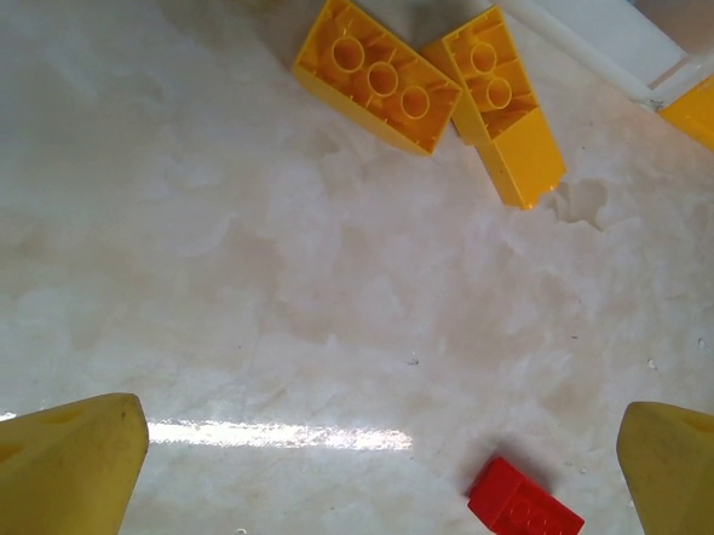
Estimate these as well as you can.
Query: For a student exercise: find the displacement, in the gripper frame, from the fingertips to the red lego seen at <510, 504>. Report lengths in centimeters.
Result: right 6.6, then down 15.2, then forward 9.1
